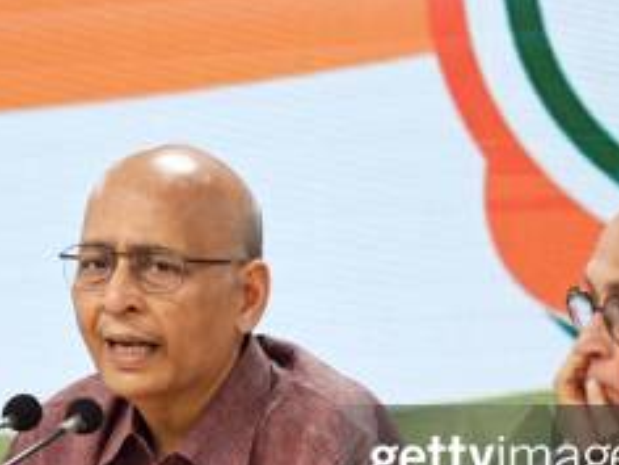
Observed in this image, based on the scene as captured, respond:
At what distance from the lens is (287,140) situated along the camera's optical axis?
24.8ft

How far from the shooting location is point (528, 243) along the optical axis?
7423mm

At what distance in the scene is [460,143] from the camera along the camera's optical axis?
7494mm

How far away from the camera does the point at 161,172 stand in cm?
704

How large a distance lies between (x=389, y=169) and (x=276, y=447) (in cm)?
78

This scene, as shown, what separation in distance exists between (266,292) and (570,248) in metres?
0.50

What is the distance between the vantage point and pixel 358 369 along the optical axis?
290 inches

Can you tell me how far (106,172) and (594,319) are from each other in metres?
1.24

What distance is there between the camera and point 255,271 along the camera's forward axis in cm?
713

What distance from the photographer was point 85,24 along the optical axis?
25.4ft

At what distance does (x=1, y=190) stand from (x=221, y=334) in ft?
2.88

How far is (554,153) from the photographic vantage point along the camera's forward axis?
7453 millimetres

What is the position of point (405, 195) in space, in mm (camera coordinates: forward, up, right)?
(7479, 53, 138)

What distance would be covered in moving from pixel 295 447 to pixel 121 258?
1.23ft

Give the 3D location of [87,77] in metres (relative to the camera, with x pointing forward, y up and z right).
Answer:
(7.73, 0.23, -0.33)

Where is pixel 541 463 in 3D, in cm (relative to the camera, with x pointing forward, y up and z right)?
(609, -27, 27)

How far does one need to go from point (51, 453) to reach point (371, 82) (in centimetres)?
84

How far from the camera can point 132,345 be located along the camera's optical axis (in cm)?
693
